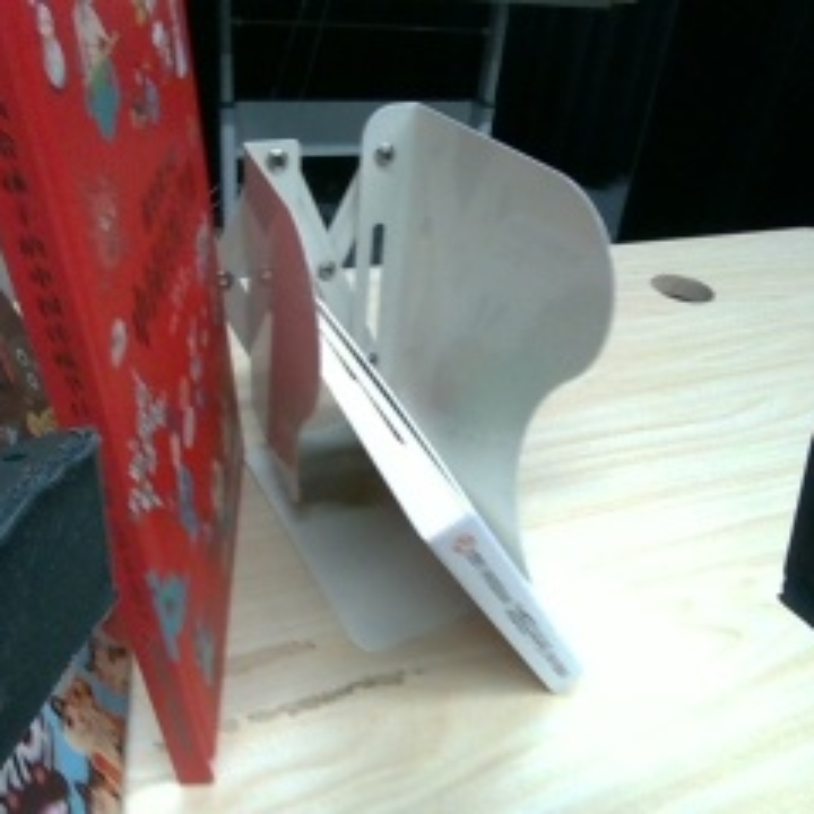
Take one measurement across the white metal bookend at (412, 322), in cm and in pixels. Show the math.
Real span ≈ 21.7 cm
Opposite edges: (380, 645), (434, 112)
Apparent span = √((434 − 380)² + (645 − 112)²) = 536 px
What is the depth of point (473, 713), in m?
0.273
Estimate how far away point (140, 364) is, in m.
0.184
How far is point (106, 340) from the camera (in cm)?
15.2
